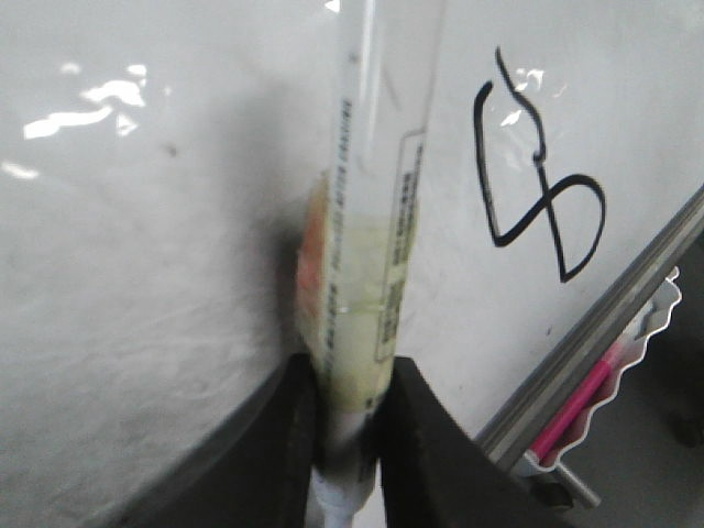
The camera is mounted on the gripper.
**How far is the point at (220,365) from me, looking through this camera, in centimetres?**
roughly 10.1 cm

**Work out how far the point at (509,134) is from the camera's viewpoint. Measure in centimetres.**
roughly 14.9 cm

**The point at (28,96) is how far from the camera, in centimetres?**
roughly 7.7 cm

